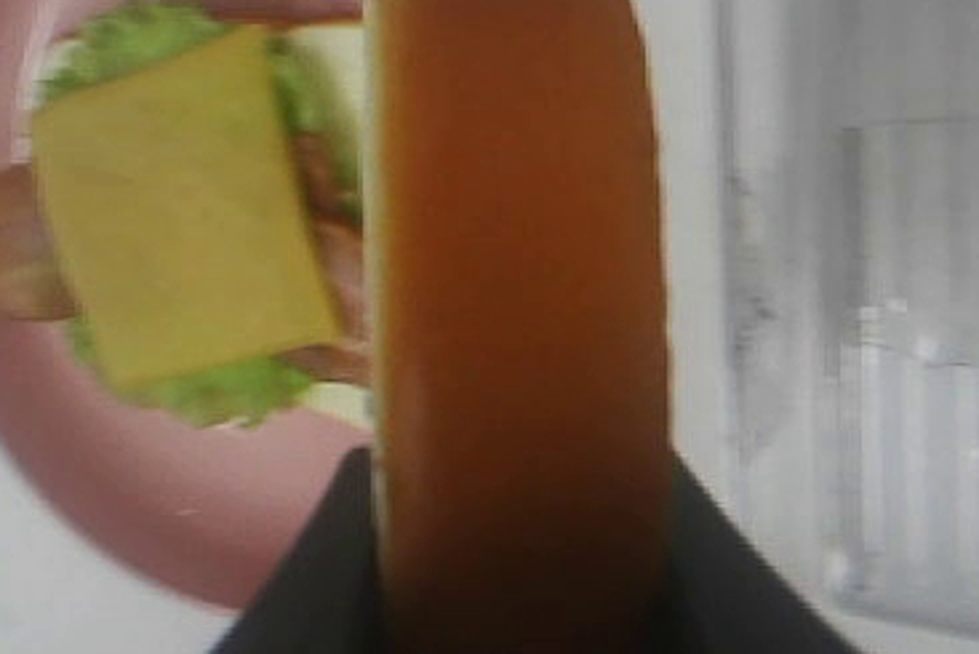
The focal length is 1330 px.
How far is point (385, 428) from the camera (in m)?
0.09
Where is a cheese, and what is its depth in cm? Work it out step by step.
Location: (164, 164)
Opposite edges: (141, 71), (215, 363)
Apparent size = √((215 − 141)² + (363 − 71)²) = 301 px
Physical size ≈ 7.9 cm
Depth = focal length × physical size ÷ apparent size = 1330 × 7.9 ÷ 301 = 34.9 cm
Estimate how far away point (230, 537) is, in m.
0.38
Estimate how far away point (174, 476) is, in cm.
39.1
